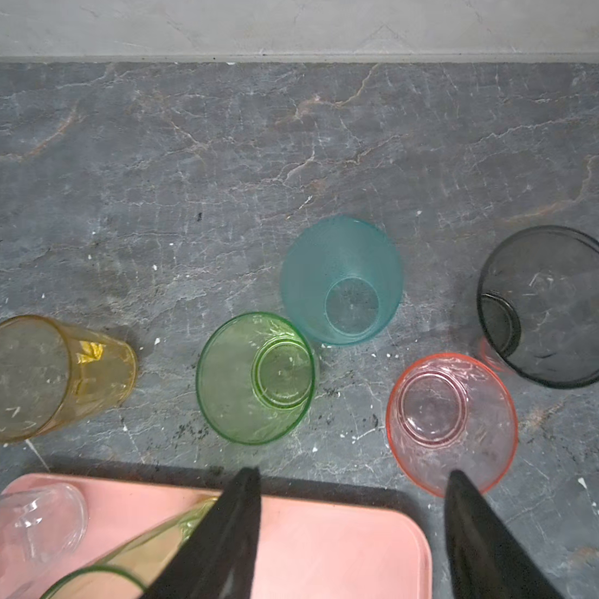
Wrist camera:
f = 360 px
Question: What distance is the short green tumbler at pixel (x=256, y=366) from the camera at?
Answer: About 33.7 cm.

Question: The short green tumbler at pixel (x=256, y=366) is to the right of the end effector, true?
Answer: No.

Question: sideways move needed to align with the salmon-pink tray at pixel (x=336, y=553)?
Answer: Left by 0.9 cm.

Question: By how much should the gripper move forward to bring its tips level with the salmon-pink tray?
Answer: About 11.1 cm.

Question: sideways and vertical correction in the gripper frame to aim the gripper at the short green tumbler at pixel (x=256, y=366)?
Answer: Left by 8.4 cm / down by 13.3 cm.

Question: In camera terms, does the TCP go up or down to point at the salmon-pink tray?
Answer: Down.

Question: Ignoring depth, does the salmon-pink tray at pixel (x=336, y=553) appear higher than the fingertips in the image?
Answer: No.

